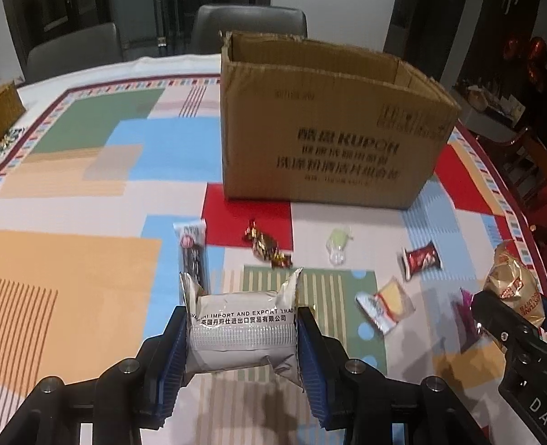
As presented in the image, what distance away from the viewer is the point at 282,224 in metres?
0.298

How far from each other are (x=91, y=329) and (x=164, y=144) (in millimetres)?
264

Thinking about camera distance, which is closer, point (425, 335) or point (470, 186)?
point (425, 335)

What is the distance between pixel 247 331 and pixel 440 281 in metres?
0.274

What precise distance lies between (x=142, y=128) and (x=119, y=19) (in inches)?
55.43

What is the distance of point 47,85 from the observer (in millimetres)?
544

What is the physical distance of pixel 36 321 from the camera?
19.0 cm

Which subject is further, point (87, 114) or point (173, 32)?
point (173, 32)

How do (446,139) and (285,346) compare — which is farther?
(446,139)

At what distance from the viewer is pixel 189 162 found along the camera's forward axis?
13.53 inches

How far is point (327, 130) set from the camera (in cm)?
24.0

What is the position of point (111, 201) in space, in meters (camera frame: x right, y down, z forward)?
(-0.190, -0.027, 0.291)

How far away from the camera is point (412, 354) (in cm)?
22.4

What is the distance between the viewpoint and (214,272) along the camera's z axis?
254mm

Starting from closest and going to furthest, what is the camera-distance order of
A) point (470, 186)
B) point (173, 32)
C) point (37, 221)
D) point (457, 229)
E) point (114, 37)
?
point (37, 221), point (457, 229), point (470, 186), point (114, 37), point (173, 32)

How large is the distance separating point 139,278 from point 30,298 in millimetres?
136

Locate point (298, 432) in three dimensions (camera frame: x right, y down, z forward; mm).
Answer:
(25, 163, 175)

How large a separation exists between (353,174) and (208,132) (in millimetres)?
222

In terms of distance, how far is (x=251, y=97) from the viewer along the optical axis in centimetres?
21.1

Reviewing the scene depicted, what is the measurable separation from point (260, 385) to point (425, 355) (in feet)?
0.540

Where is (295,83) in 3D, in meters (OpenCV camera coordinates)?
(0.020, -0.111, 0.204)

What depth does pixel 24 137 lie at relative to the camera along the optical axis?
375 millimetres

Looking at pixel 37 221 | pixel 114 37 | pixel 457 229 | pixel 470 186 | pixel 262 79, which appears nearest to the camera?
pixel 262 79
